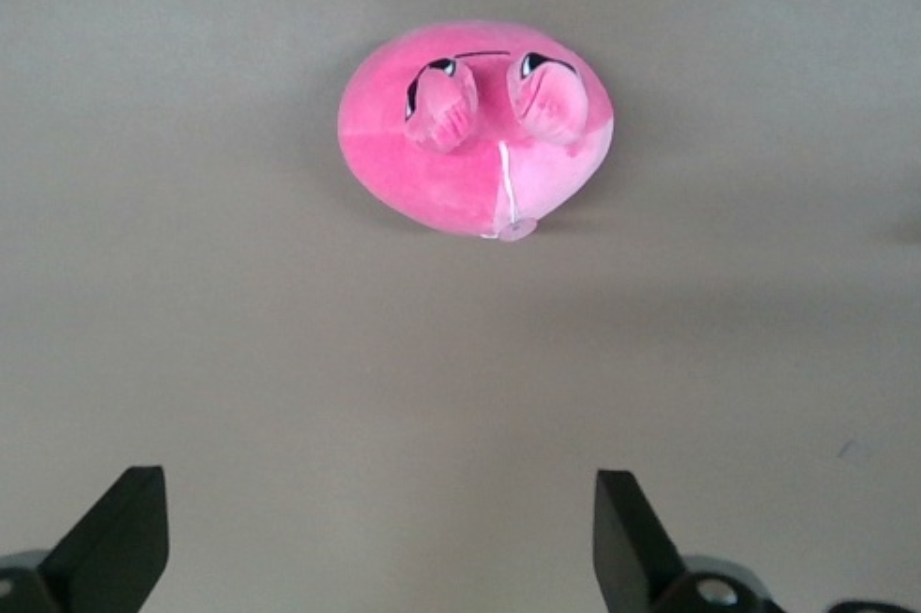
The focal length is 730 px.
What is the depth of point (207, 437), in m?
0.654
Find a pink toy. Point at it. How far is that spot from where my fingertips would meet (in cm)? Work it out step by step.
Where the fingertips would meet: pixel (380, 513), depth: about 16.4 cm
Pink toy: pixel (471, 122), depth: about 42.1 cm
Ahead = object depth - fingertip depth = 42.1 - 16.4 = 25.7 cm
Right of the fingertips: about 3.7 cm
Down from the fingertips: about -12.9 cm
Total distance = sqrt(ahead^2 + right^2 + down^2) = sqrt(25.7^2 + 3.7^2 + (-12.9)^2) = 29.0 cm
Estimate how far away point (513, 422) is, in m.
0.634
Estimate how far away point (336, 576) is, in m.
0.673
